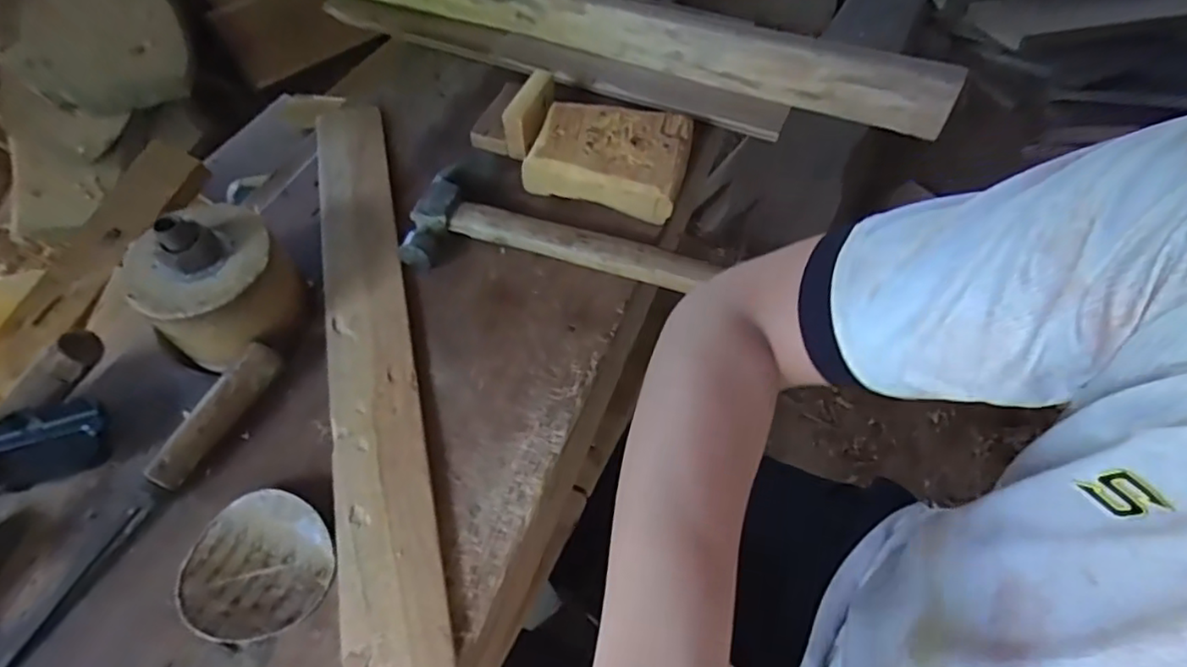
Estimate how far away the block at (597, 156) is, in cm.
55.1
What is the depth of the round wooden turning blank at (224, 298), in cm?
45.1
